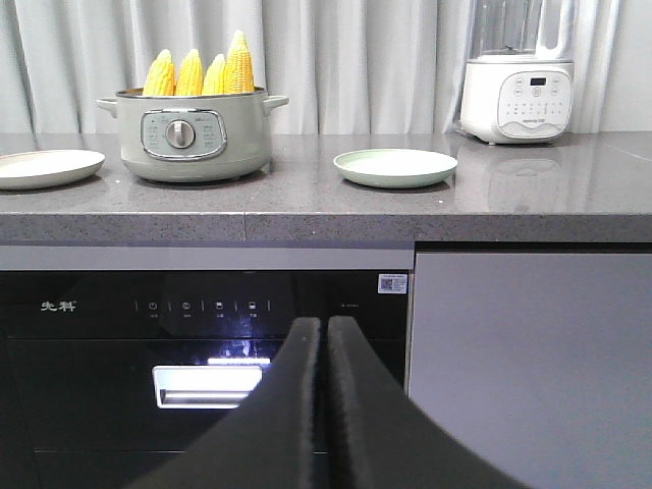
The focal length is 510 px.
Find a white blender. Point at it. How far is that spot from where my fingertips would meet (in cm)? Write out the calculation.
Where the fingertips would meet: pixel (326, 356), depth ≈ 12.0 cm
White blender: pixel (517, 91), depth ≈ 101.1 cm
Forward = object depth − fingertip depth = 101.1 − 12.0 = 89.1 cm
Right of the fingertips ≈ 37.8 cm
Down from the fingertips ≈ -30.6 cm
Distance = √(forward² + right² + down²) = √(89.1² + 37.8² + (-30.6)²) = 101.5 cm
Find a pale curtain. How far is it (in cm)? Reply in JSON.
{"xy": [356, 61], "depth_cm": 120.2}
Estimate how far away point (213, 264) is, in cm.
70.0
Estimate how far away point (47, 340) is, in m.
0.749
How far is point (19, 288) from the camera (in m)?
0.721
